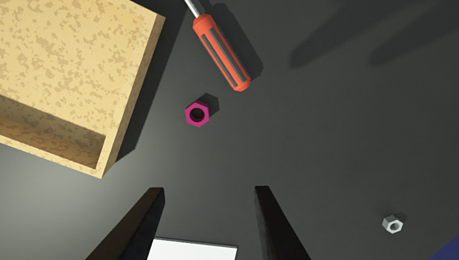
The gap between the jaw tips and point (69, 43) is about 5.5 inches.
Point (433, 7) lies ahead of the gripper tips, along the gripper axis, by 3.2 inches.
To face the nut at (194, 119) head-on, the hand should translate 0.6 inches left and 0.6 inches up.
